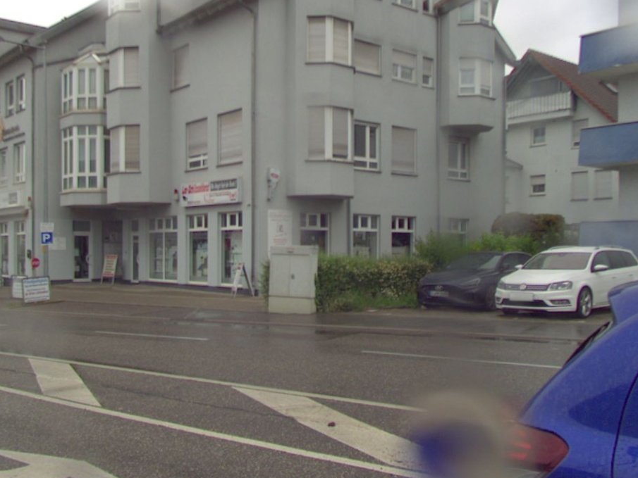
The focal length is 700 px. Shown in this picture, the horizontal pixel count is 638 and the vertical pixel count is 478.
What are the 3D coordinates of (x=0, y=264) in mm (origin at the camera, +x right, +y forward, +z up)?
(-14596, 30965, -1111)

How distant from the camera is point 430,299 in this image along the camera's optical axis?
670 inches

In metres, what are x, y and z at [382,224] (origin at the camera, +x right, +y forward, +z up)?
(2.25, 25.82, 0.49)

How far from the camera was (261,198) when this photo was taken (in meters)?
22.0

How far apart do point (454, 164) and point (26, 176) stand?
18.8 m

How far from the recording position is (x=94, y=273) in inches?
1144

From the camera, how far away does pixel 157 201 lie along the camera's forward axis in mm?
25271

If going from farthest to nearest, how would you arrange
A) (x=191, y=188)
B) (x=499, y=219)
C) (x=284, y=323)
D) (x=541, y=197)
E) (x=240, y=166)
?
(x=541, y=197) → (x=499, y=219) → (x=191, y=188) → (x=240, y=166) → (x=284, y=323)

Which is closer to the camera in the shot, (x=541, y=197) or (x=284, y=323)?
(x=284, y=323)

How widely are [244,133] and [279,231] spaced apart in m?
3.24

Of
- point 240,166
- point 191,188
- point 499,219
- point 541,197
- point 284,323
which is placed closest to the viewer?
point 284,323

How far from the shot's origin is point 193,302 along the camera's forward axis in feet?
68.6

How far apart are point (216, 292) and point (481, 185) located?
12.7 metres

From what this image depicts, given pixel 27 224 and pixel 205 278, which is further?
pixel 27 224

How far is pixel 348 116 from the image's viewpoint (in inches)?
907

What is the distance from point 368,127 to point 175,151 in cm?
709

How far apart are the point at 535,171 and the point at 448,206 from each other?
14864mm

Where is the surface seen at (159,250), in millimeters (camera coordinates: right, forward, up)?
(-6263, 27106, -441)

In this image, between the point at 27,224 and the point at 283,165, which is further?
the point at 27,224

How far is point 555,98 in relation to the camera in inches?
1564

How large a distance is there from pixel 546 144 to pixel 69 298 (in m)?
28.3

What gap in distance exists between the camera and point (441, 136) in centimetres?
2830

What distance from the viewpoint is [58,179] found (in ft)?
92.0
